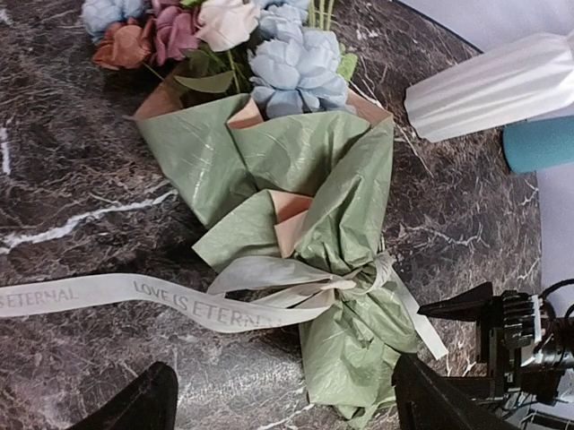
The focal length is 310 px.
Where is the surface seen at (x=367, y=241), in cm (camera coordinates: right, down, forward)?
(7.3, 2.1, 24.9)

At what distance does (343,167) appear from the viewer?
21.3 cm

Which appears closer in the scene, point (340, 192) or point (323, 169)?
point (340, 192)

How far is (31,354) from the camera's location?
16.6cm

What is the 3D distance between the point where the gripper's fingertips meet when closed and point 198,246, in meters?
0.132

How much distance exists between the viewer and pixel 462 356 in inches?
15.39

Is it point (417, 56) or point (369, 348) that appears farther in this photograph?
point (417, 56)

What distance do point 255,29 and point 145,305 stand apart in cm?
22.4

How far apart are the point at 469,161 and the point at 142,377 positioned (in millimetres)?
498

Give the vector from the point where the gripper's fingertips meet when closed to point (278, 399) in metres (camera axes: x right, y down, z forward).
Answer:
(-0.003, 0.117, 0.161)

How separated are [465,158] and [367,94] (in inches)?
8.46

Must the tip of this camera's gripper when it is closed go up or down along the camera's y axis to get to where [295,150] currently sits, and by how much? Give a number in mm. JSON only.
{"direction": "up", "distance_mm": 97}

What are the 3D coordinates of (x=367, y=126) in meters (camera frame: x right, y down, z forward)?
(0.074, -0.075, 0.244)

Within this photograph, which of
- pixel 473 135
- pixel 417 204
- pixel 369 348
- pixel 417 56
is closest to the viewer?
pixel 369 348

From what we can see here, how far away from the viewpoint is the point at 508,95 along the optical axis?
22.8cm

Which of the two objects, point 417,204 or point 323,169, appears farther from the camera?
point 417,204

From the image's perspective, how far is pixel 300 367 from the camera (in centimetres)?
26.5

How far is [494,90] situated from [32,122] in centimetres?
41.3

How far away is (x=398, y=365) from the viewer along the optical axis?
3.58 inches

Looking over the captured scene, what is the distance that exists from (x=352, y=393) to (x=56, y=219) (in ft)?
0.862

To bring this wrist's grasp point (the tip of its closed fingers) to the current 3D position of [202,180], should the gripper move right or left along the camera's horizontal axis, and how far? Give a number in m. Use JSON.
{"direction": "left", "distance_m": 0.053}

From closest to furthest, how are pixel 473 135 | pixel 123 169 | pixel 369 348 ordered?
pixel 123 169 → pixel 369 348 → pixel 473 135

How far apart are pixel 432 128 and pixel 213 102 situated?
275mm

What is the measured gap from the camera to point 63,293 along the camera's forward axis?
0.601 ft

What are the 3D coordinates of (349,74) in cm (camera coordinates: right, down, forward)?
(7.4, -14.9, 29.6)

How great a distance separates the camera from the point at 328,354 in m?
0.205

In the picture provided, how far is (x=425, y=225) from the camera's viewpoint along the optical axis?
351 mm
